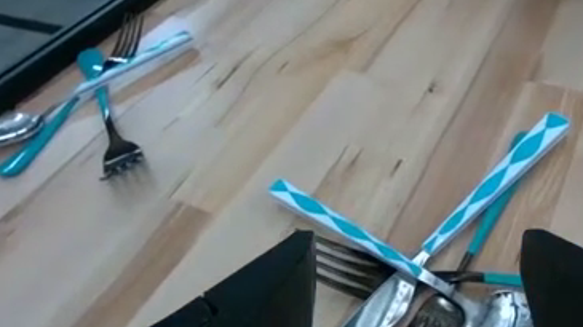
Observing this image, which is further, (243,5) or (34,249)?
(243,5)

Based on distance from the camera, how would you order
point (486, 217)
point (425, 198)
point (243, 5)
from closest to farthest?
point (486, 217), point (425, 198), point (243, 5)

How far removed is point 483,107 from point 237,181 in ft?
0.54

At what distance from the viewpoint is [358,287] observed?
25.4cm

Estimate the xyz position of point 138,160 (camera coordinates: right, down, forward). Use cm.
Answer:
(-10.0, -0.2, 36.3)

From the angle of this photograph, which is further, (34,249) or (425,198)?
(34,249)

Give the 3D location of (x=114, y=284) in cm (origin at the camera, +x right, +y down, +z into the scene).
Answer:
(-9.4, 6.5, 29.5)

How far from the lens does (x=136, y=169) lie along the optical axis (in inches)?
14.08

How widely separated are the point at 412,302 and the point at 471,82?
0.17 m

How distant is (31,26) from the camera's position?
2607mm

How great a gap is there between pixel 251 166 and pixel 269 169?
13 millimetres

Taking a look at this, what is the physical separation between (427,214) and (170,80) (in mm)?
241

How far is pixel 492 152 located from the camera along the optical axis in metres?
0.30

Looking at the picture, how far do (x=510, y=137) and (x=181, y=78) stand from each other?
25.4 centimetres

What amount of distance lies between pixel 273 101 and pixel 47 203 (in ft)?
0.52

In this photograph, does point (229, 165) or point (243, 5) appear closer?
point (229, 165)

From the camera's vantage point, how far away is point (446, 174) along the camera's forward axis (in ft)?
0.96

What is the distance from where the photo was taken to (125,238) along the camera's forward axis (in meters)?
0.32

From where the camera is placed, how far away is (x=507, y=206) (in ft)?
0.88

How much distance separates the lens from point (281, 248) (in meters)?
0.10

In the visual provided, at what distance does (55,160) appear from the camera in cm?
38.3

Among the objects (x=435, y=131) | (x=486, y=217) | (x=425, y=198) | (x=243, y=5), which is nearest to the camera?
(x=486, y=217)

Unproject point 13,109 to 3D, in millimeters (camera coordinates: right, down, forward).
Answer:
(-215, -43, 442)
